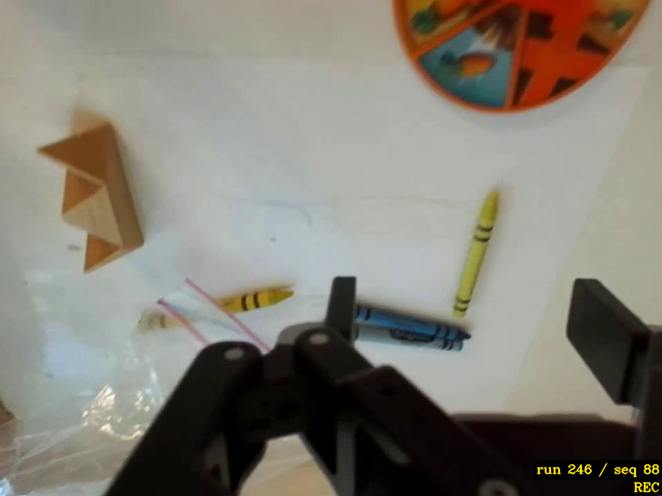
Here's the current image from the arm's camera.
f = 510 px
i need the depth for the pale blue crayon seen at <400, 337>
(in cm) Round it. 30 cm
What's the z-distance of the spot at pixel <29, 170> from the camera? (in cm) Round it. 22 cm
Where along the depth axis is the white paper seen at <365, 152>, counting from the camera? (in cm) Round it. 22 cm
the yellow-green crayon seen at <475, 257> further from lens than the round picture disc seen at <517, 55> yes
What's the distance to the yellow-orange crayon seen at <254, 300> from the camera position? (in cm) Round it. 27 cm
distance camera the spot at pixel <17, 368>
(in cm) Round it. 31 cm
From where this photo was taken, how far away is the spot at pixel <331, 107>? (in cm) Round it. 21 cm
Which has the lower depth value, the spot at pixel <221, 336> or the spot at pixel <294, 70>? the spot at pixel <294, 70>
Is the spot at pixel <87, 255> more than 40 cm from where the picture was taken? no
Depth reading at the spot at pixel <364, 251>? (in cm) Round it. 26 cm
